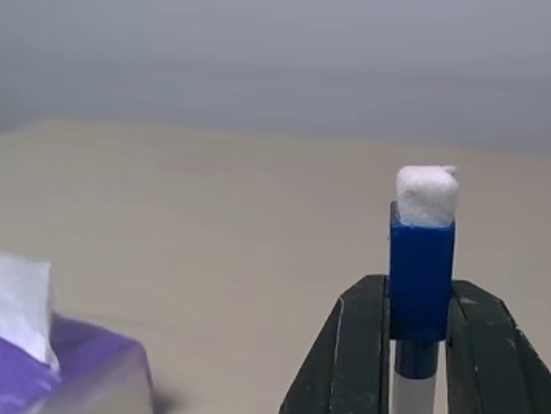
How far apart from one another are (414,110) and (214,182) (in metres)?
0.69

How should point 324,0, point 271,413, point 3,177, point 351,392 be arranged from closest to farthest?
point 351,392 < point 271,413 < point 3,177 < point 324,0

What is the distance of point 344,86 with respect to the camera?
1.46 metres

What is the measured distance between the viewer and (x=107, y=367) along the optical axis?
371 mm

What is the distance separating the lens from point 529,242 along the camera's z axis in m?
0.64

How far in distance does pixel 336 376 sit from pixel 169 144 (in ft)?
3.29

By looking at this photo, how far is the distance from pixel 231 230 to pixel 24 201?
0.29 meters

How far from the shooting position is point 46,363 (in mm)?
349

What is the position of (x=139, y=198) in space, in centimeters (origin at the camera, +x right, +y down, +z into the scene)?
(-16.9, -1.1, 82.0)

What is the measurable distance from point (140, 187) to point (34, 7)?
1049 millimetres

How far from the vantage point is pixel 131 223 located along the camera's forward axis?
735 millimetres

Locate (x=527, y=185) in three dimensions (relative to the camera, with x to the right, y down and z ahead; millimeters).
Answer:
(340, -31, 818)

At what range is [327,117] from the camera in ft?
4.91

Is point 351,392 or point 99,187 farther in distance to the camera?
point 99,187

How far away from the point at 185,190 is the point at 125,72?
0.92m

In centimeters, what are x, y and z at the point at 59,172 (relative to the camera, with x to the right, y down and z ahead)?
(-30.4, -4.8, 94.0)

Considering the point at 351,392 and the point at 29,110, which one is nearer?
the point at 351,392

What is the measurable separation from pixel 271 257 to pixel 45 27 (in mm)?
1312

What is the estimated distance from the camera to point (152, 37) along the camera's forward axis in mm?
1599

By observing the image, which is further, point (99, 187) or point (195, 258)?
point (99, 187)

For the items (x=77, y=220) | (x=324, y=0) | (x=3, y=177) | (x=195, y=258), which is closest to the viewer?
(x=195, y=258)

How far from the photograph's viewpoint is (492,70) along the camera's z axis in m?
1.32

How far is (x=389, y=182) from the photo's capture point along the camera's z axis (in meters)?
0.85
